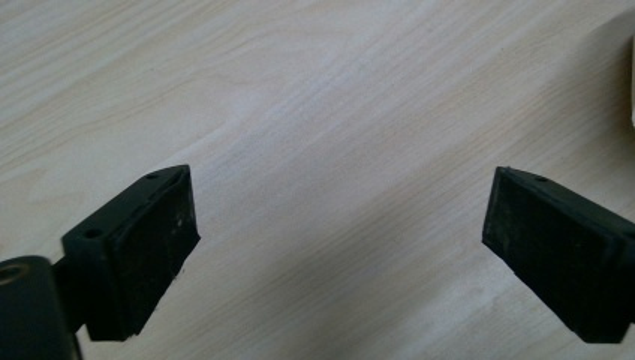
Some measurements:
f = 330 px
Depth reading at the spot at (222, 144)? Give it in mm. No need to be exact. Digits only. 148
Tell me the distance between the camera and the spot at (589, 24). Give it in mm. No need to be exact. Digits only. 147
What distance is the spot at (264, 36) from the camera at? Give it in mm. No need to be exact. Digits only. 157
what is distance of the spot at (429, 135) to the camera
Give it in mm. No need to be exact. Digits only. 143
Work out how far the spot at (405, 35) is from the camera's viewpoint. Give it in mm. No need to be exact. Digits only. 152
